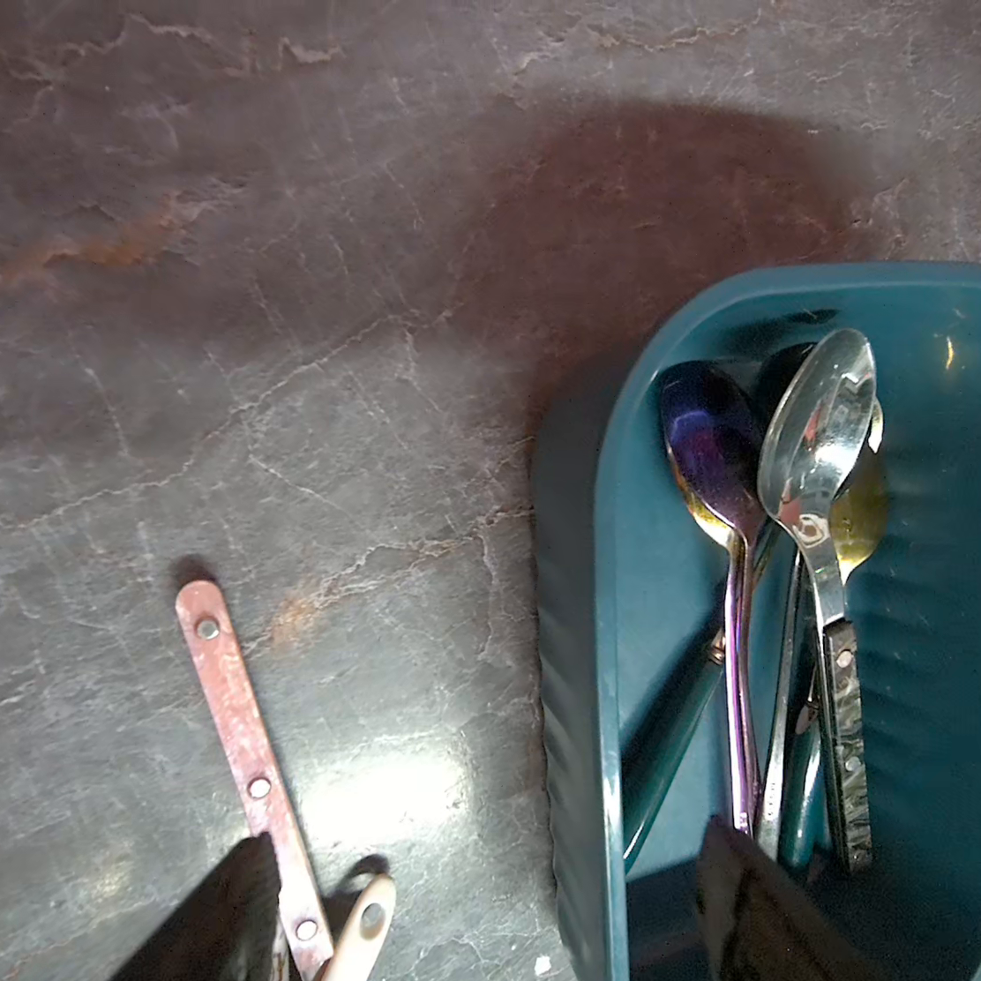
Operator: The large silver spoon at column 819, row 428: left or right of the hand?
(A) right
(B) left
Robot: A
Operator: In the gripper's camera frame: up or down to point at the large silver spoon at column 819, row 428?
(A) up
(B) down
Robot: A
Operator: Along the gripper's pointing direction, how far is the fingertip plane from the large silver spoon at column 819, row 428?
(A) 0.179 metres
(B) 0.111 metres
Robot: B
